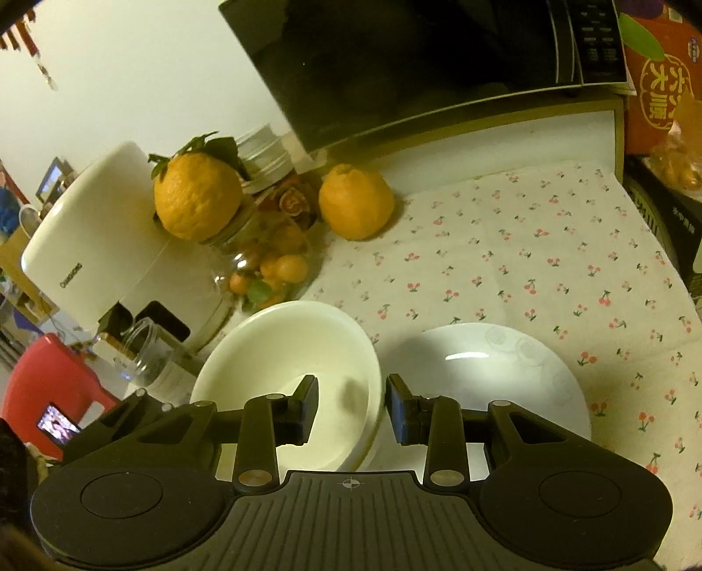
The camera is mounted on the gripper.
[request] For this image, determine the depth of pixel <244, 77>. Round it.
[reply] 44 cm
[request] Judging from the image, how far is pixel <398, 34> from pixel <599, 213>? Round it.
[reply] 29 cm
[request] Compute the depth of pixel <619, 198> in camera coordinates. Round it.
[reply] 27 cm
